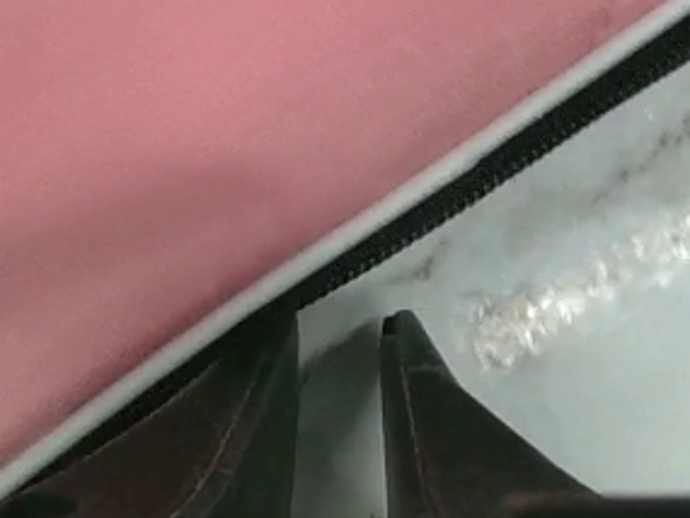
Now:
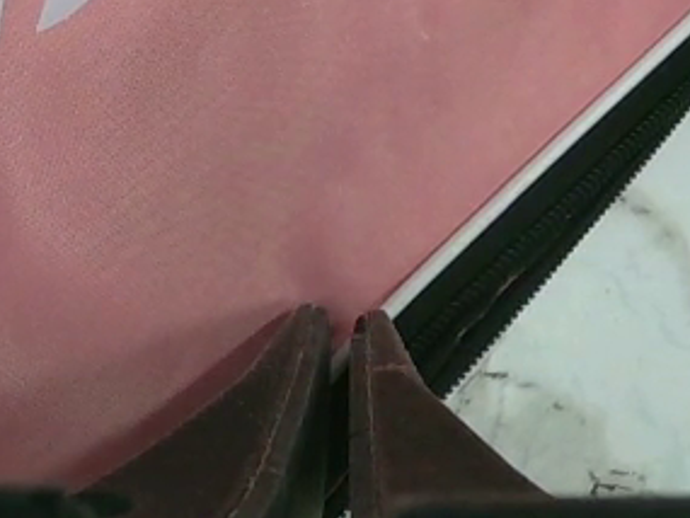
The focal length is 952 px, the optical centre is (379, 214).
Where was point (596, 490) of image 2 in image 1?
out of view
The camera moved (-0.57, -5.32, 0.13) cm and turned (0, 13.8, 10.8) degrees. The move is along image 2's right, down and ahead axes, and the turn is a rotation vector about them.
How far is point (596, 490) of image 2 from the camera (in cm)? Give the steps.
Match in image 1: out of view, so can't triangulate
Depth by eye ≈ 18.0 cm
